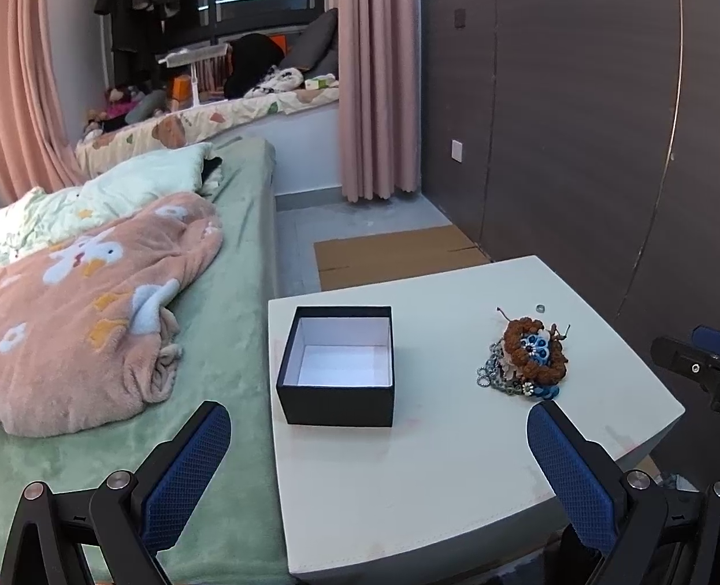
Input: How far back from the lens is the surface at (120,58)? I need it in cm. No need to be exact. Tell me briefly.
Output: The surface at (120,58) lies at roughly 139 cm from the camera.
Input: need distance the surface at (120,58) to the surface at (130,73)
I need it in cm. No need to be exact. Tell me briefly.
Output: Measured in 3D, the distance from the surface at (120,58) to the surface at (130,73) is 13 cm.
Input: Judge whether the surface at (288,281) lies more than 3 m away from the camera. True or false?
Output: False.
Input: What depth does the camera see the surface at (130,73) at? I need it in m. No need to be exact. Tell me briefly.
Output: The distance from the camera to the surface at (130,73) is 1.51 m.
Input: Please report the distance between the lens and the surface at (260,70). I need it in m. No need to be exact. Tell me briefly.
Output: The camera is separated from the surface at (260,70) by 1.74 m.
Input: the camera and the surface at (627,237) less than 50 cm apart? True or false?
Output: False.
